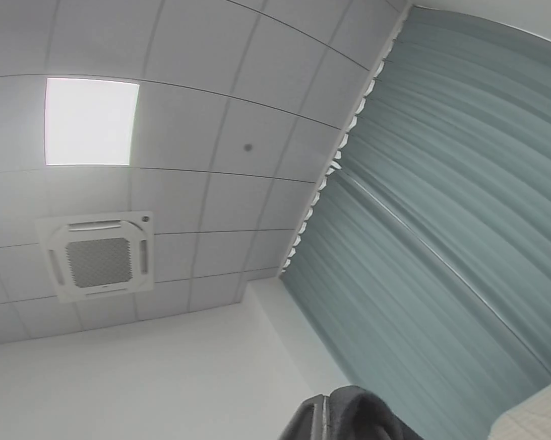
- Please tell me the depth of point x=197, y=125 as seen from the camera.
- 188 cm.
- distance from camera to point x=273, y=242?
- 302 cm.
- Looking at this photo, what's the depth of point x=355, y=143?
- 238 cm.
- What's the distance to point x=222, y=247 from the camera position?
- 269 cm.
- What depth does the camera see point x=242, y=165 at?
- 226 cm.
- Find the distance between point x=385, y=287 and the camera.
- 205 cm.
